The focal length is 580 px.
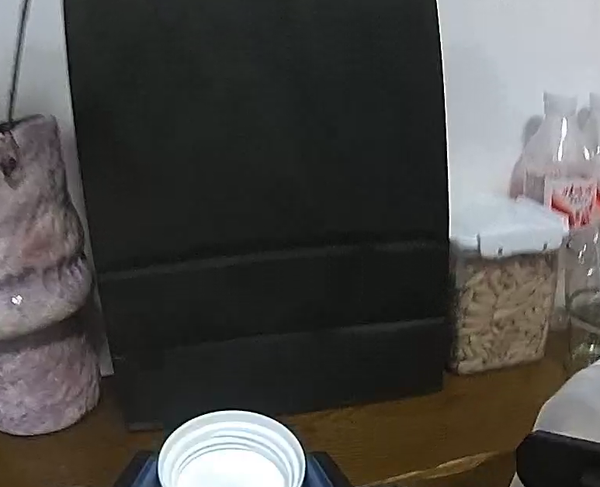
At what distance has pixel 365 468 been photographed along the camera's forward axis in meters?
0.370

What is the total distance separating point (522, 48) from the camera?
0.508 meters

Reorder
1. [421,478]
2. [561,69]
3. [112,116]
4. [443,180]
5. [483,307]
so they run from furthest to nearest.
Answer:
1. [561,69]
2. [483,307]
3. [443,180]
4. [112,116]
5. [421,478]

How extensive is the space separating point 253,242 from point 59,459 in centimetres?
21.9

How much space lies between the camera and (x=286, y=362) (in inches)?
16.82

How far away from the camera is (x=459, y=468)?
0.260 meters

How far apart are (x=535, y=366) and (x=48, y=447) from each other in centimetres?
41.4

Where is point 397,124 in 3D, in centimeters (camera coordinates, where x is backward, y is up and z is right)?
(-38.7, 8.2, 6.7)

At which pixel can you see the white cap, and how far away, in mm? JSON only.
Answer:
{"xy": [231, 479], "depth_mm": 139}

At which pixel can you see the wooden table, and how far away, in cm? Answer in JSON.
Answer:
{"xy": [22, 464], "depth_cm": 37.9}

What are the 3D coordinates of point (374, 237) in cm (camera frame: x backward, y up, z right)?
(-41.1, 0.5, 5.3)

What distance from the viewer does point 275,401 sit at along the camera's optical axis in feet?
1.417

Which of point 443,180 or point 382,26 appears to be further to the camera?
point 443,180

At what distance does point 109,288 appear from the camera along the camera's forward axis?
39.3 centimetres

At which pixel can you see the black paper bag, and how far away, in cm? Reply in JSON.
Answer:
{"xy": [254, 177], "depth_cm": 39.2}

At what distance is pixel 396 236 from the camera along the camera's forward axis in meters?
0.412

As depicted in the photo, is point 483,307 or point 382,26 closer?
point 382,26

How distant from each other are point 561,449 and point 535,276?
1.138 feet

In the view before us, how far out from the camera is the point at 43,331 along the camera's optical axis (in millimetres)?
401

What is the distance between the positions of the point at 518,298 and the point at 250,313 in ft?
0.719
